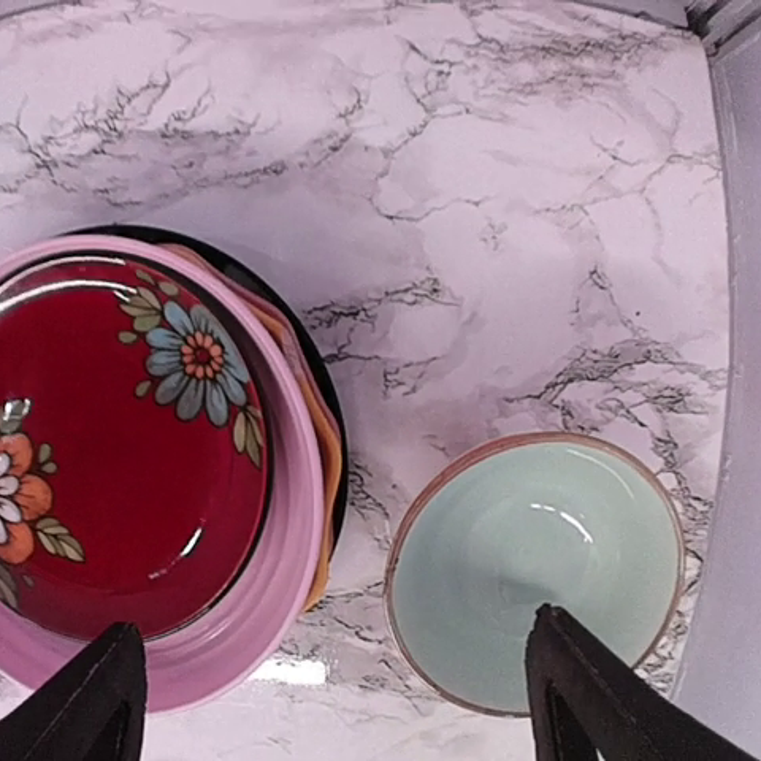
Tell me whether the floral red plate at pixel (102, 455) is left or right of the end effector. Left, judging by the image.
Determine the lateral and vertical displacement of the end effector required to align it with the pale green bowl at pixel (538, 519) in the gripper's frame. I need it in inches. To center the pale green bowl at pixel (538, 519) on the tool axis, the gripper moves 3.4 inches to the right and 2.3 inches down.
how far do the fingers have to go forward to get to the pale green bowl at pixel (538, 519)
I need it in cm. It's 10.0 centimeters.
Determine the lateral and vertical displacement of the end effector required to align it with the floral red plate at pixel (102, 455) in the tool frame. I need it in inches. Move the gripper 3.6 inches to the left and 1.3 inches down.
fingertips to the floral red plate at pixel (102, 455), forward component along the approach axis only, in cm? Still 10.9 centimeters.
